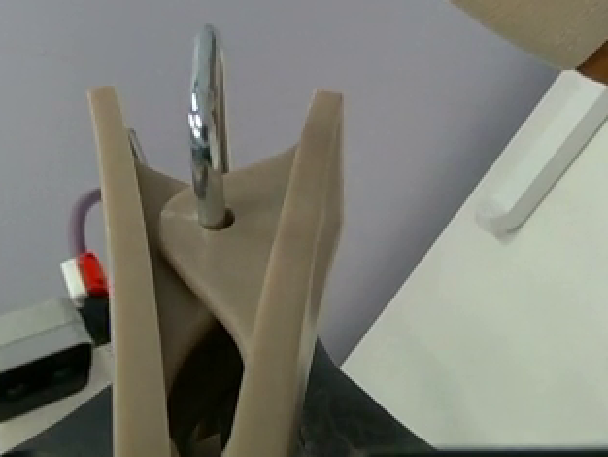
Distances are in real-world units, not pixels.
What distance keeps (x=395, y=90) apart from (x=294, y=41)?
0.106 metres

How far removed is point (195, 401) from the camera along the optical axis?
9.2 cm

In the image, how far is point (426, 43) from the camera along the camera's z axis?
0.703 metres

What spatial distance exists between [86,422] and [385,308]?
0.729 m

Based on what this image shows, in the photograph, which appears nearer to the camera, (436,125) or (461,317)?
(461,317)

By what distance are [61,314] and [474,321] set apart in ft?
1.366

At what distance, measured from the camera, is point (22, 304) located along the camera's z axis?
2.361 ft

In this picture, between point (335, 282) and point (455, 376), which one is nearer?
point (455, 376)

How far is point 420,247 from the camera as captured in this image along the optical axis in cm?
78.5

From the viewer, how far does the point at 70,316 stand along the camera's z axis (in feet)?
0.949

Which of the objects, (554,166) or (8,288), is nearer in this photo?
(554,166)

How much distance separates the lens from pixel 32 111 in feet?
2.152

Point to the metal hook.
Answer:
(206,123)

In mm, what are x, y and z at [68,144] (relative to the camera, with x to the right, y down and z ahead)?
(-210, -74, 675)

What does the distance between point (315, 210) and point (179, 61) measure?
1.946 ft

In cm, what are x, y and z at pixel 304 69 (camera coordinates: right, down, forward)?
(0.0, -14.4, 69.1)

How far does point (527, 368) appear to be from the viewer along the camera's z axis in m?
0.558

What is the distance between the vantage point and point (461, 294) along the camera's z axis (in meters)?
0.665
